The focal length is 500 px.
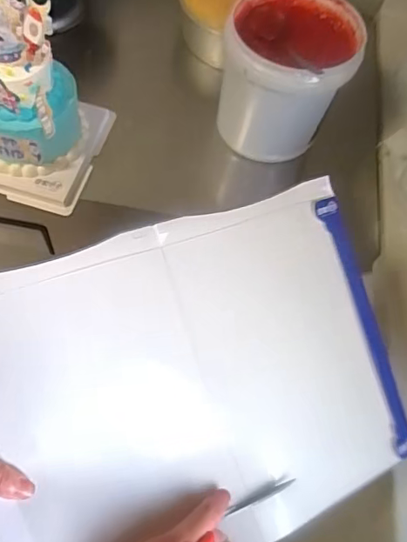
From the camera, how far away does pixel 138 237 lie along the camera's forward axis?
45.3 centimetres

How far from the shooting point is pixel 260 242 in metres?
0.52

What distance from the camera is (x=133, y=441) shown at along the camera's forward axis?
0.45 meters

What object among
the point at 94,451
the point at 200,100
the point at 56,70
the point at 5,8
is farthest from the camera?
the point at 200,100

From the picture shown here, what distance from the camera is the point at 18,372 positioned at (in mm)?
401

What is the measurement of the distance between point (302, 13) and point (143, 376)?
0.66 m

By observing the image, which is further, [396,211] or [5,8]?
[396,211]

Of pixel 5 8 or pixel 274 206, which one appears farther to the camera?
pixel 5 8

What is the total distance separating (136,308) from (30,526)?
0.21 meters

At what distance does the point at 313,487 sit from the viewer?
50.3cm

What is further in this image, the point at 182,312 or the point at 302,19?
the point at 302,19

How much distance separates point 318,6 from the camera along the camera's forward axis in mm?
837

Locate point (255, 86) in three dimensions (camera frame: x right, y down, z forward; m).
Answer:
(0.072, -0.266, 0.764)

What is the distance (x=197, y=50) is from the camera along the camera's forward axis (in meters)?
1.00

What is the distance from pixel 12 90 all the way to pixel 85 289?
0.40 m

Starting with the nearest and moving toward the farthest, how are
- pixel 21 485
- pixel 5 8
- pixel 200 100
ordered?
pixel 21 485
pixel 5 8
pixel 200 100

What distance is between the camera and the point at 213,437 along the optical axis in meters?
0.49

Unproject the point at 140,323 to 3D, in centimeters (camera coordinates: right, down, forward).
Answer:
(-6.1, 5.1, 46.7)

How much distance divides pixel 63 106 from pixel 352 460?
0.64 meters

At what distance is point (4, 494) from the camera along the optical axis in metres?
0.35

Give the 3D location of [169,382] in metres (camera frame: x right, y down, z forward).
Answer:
(-0.035, 0.111, 0.480)

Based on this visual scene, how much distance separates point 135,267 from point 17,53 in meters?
0.40

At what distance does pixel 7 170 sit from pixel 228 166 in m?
0.38
